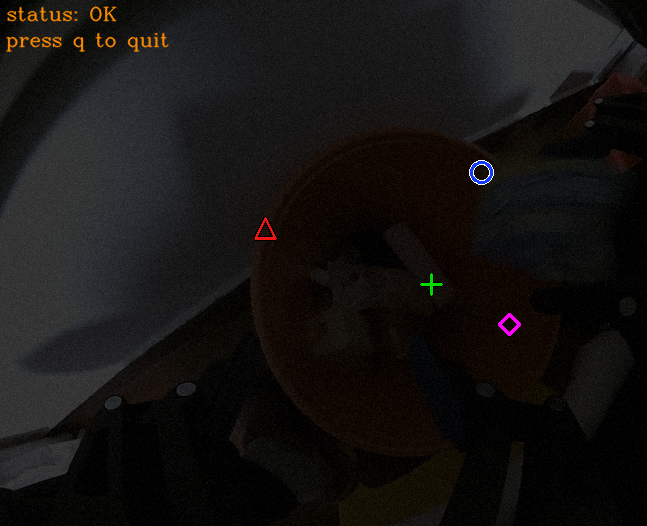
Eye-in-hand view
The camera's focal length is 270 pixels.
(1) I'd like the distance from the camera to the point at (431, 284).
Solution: 30.5 cm
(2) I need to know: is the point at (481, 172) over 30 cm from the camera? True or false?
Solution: false
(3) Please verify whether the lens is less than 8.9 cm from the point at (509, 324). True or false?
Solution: false
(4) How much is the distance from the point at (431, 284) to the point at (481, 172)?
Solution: 15.7 cm
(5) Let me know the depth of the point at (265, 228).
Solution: 17.0 cm
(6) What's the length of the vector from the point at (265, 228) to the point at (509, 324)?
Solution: 22.1 cm
